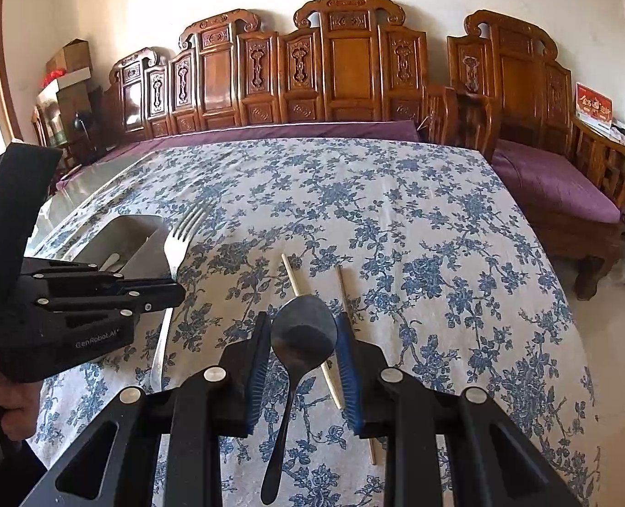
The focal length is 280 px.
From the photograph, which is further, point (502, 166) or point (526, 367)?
point (502, 166)

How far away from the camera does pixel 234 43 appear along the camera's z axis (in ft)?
3.701

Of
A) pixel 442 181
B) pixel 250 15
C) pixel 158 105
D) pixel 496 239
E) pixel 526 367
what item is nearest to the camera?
pixel 526 367

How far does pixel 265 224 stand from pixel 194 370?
0.231 meters

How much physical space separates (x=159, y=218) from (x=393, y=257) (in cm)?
30.8

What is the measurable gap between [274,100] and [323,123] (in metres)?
0.300

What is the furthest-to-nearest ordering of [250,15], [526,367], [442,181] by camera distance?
[250,15] → [442,181] → [526,367]

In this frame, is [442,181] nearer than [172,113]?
Yes

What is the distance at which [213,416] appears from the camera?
63 millimetres

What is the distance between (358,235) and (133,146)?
1749 mm

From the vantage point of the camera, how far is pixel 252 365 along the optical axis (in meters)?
0.085

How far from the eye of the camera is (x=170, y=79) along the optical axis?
1.300 metres

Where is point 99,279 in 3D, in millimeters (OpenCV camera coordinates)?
(-149, 18, 155)

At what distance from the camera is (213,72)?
123.2cm

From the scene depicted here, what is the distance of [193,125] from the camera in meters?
1.401

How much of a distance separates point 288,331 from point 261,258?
0.753 ft

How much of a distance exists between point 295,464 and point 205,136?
1.430 meters

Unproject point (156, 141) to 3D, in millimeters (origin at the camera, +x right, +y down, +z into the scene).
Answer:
(-901, -653, 1370)

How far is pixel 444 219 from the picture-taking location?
375 millimetres

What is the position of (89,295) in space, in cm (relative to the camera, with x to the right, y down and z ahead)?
(-15.3, 2.9, 14.8)

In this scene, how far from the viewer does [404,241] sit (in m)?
0.346

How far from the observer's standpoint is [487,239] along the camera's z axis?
335mm

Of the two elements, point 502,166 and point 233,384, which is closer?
point 233,384
